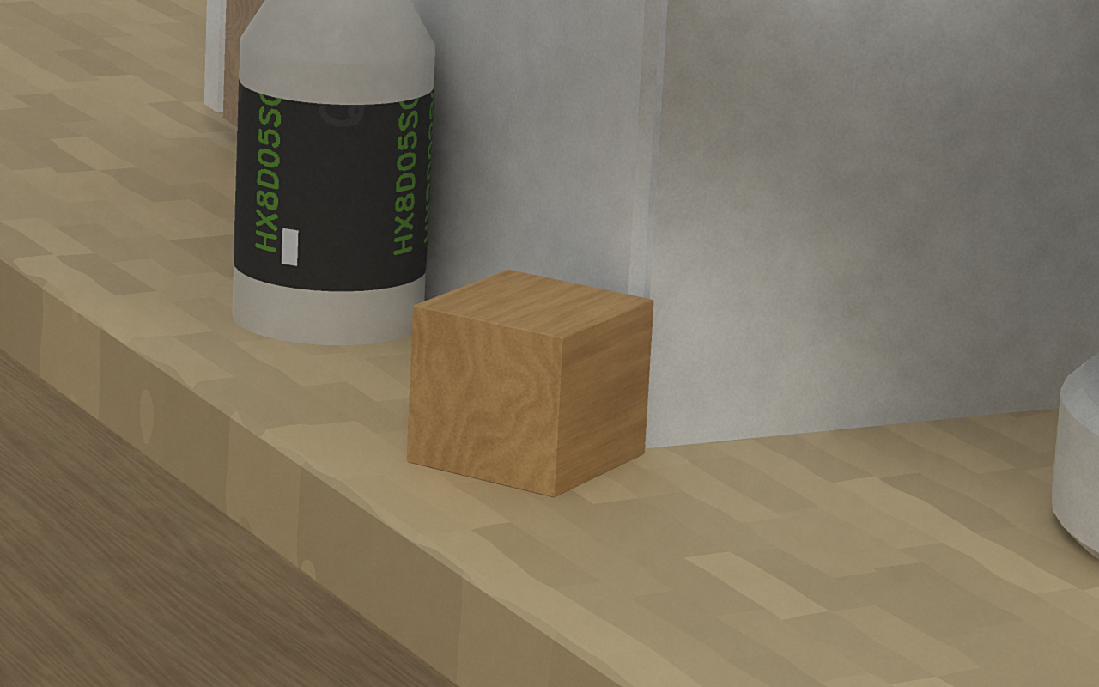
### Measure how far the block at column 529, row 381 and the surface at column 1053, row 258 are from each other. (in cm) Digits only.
16

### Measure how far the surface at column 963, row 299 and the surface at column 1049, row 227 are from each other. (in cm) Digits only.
3

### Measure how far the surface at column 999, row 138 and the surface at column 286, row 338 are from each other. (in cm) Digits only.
20

